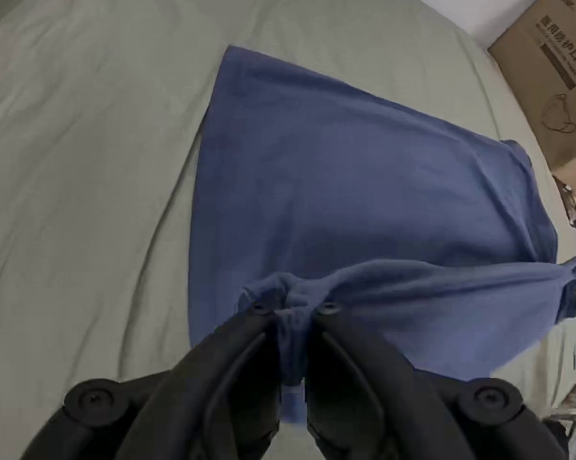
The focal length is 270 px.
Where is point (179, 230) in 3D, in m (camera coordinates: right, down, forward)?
(-0.079, 0.002, 0.188)

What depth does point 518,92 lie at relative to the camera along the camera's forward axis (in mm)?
639

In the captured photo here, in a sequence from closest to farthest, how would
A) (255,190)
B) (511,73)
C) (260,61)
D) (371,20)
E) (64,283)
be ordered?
1. (64,283)
2. (255,190)
3. (260,61)
4. (371,20)
5. (511,73)

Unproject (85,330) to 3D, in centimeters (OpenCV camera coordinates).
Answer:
(-13.6, 7.6, 14.6)

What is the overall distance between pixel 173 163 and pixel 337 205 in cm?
14.7

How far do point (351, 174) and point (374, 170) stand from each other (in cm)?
3.2

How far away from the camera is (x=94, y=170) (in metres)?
0.17

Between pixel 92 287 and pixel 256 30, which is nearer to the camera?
pixel 92 287

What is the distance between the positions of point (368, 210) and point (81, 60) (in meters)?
0.34

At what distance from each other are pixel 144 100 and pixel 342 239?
0.22 meters

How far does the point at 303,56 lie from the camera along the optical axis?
287mm

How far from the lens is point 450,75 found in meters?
0.43

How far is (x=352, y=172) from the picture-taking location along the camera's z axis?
261mm

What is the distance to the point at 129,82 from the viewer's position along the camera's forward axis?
202 millimetres

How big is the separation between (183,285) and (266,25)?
32.8 centimetres

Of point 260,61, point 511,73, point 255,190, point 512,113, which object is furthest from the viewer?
point 511,73

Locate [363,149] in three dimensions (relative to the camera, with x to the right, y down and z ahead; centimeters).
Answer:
(8.2, -8.6, 27.5)

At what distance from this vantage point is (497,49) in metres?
0.69

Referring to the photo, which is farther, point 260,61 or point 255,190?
point 260,61

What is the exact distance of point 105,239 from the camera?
0.547 feet

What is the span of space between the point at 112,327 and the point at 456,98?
592mm

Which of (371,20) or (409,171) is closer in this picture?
(409,171)

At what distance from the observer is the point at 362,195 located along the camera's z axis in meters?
0.26
